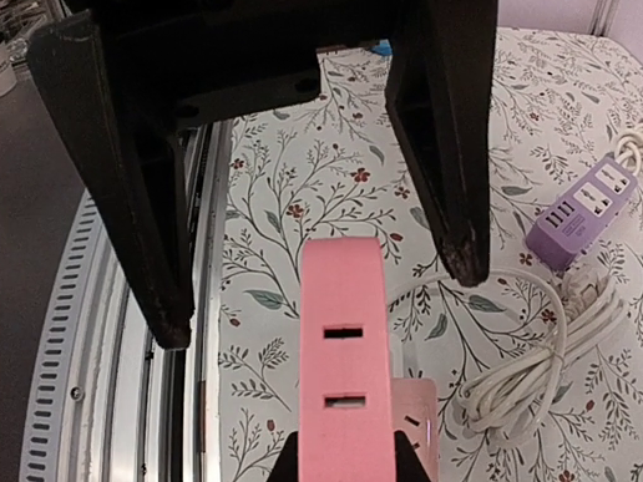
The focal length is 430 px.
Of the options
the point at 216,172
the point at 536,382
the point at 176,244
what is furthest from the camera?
the point at 216,172

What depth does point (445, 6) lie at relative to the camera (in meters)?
0.079

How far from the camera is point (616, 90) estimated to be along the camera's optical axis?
517mm

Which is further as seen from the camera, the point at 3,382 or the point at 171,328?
the point at 3,382

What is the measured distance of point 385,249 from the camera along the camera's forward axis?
36.3 centimetres

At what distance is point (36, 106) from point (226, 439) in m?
0.592

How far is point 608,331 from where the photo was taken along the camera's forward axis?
266 mm

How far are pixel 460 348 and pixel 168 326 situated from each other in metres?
0.265

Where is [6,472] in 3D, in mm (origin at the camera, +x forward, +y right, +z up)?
(245, -257, -188)

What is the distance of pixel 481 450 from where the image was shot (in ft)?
0.841

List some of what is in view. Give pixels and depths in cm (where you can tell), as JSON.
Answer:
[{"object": "plug", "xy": [345, 370], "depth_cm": 7.3}, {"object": "purple power strip", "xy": [580, 208], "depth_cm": 34.1}, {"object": "coiled white cable", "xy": [526, 364]}, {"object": "pink power strip", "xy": [423, 414], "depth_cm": 19.2}]

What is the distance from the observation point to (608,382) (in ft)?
0.894

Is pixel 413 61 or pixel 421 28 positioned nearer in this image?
pixel 421 28

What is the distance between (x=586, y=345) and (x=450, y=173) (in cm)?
26.0

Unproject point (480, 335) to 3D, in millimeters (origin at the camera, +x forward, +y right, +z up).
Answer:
(309, 123, -74)

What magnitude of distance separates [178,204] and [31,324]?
32.6 centimetres

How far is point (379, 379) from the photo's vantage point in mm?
71

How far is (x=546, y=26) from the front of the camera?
67.9 cm
